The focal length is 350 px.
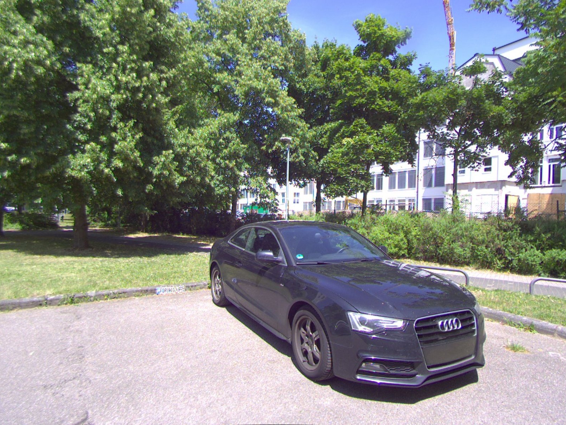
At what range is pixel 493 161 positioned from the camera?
3973 cm

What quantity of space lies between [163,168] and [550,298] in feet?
32.3

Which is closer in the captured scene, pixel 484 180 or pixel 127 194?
pixel 127 194

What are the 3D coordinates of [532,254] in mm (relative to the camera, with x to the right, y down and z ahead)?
(7093, 1157, 10006)

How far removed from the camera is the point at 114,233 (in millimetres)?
19624

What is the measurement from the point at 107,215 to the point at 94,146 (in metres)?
25.1

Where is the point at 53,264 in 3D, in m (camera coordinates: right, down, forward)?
(-5.66, 1.22, 8.49)

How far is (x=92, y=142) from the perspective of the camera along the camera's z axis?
9.29 m

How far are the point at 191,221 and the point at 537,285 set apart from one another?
19006mm

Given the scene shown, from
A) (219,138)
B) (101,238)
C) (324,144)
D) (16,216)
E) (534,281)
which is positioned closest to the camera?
(534,281)

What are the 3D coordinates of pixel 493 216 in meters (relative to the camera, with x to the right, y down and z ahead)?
(6.65, 0.12, 11.11)

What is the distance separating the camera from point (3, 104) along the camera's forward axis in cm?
898

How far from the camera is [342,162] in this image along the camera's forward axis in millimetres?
14343

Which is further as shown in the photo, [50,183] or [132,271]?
[50,183]

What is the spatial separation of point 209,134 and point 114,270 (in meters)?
9.35

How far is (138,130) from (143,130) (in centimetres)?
110

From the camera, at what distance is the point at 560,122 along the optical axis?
33.8 ft

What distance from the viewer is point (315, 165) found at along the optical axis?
17688mm

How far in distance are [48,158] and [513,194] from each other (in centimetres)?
4556

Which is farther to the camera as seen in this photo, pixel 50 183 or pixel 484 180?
pixel 484 180

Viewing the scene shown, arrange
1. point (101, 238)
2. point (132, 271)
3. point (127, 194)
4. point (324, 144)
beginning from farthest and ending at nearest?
1. point (324, 144)
2. point (101, 238)
3. point (127, 194)
4. point (132, 271)

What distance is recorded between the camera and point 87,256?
400 inches

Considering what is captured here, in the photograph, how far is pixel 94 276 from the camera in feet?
22.8
